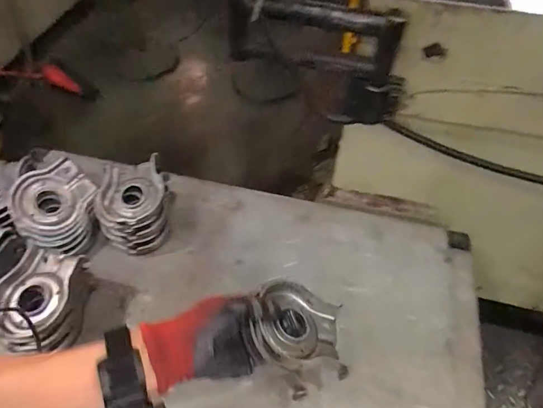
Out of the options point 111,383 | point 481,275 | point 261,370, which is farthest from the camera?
point 481,275

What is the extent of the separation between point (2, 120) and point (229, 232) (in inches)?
70.21

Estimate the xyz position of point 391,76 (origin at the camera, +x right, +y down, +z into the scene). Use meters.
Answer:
(0.161, -0.171, 0.493)

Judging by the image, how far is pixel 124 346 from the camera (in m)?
0.35

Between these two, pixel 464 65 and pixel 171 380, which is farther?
pixel 464 65

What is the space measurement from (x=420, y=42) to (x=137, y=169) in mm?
480

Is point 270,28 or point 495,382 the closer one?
point 270,28

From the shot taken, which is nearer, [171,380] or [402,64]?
[171,380]

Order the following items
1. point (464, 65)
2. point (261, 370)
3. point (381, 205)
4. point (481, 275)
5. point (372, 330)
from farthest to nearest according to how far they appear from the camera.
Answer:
point (481, 275)
point (381, 205)
point (372, 330)
point (261, 370)
point (464, 65)

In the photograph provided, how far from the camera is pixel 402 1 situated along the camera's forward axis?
1.449 ft

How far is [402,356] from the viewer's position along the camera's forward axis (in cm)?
54.6

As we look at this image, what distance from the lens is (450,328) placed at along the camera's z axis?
56.5 centimetres

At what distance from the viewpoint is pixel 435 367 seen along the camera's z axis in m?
0.53

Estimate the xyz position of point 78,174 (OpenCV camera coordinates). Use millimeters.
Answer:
(-345, -52, 659)

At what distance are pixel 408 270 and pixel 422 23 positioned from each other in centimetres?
38.3

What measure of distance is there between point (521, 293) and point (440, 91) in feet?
2.06

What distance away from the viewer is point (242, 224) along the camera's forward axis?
678 millimetres

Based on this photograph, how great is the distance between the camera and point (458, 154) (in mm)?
613

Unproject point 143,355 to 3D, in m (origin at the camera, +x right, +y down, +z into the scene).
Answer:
(-0.116, 0.137, 0.335)

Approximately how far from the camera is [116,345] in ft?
1.13

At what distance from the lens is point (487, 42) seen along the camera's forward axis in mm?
442

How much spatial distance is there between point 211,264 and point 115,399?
1.033 feet

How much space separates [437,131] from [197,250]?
0.44 meters
